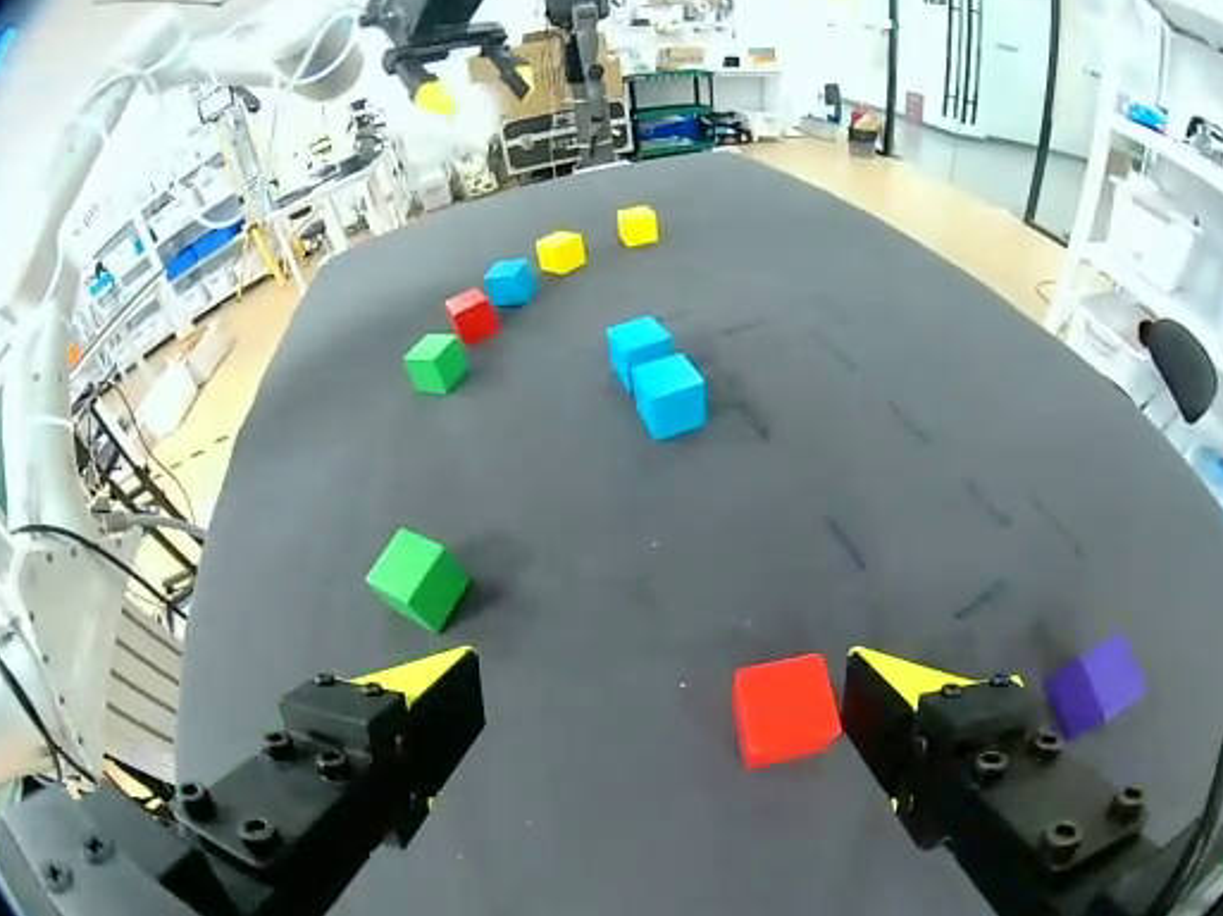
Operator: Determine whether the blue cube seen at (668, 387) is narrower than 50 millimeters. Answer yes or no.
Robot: yes
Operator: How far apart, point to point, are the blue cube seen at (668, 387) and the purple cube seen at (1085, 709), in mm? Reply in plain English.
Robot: The Euclidean distance from the blue cube seen at (668, 387) to the purple cube seen at (1085, 709) measures 244 millimeters.
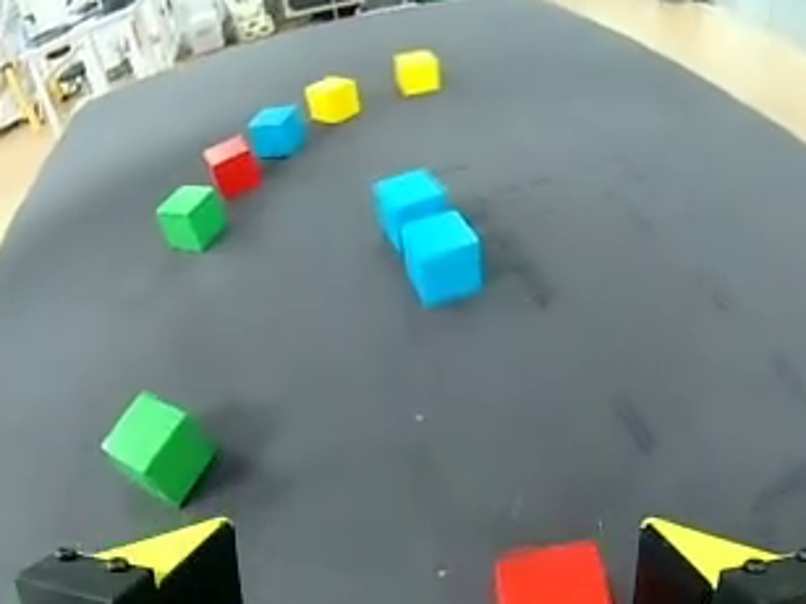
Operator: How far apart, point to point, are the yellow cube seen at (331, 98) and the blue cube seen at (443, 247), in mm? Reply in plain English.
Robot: The Euclidean distance from the yellow cube seen at (331, 98) to the blue cube seen at (443, 247) measures 236 millimeters.
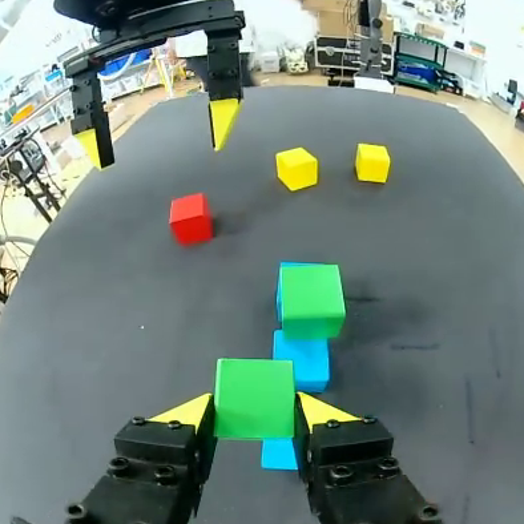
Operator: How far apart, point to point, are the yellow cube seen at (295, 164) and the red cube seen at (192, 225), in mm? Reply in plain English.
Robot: The Euclidean distance from the yellow cube seen at (295, 164) to the red cube seen at (192, 225) measures 111 millimeters.
